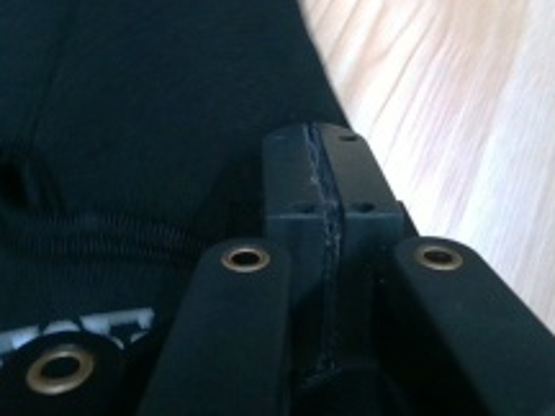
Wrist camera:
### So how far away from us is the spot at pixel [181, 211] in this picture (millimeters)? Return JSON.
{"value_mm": 106}

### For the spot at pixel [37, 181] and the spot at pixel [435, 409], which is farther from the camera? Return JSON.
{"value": "spot at pixel [37, 181]"}

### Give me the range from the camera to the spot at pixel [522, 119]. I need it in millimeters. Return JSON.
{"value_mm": 150}

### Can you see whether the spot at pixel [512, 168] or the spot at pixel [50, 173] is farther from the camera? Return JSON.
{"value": "spot at pixel [512, 168]"}

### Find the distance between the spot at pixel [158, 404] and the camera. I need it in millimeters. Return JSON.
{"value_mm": 54}

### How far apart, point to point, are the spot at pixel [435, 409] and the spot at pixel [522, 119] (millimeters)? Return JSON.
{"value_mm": 108}

